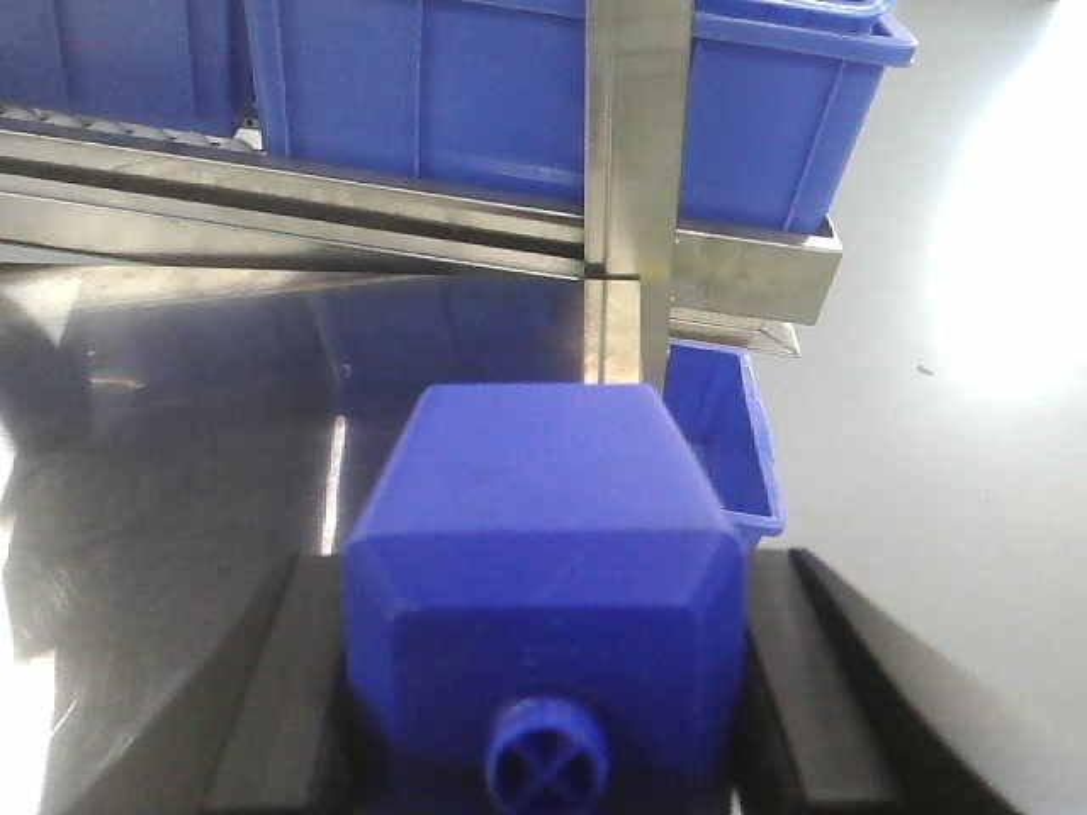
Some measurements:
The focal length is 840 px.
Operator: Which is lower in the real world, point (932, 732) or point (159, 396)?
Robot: It's point (159, 396).
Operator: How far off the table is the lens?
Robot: The camera is at 12.0 in.
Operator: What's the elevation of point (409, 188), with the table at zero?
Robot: It's 1.8 in up.
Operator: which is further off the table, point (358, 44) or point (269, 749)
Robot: It's point (269, 749).
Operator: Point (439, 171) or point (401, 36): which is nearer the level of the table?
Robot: Point (439, 171) is lower.
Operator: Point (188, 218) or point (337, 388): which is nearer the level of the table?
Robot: It's point (337, 388).
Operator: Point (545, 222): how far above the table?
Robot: It's 1.0 in up.
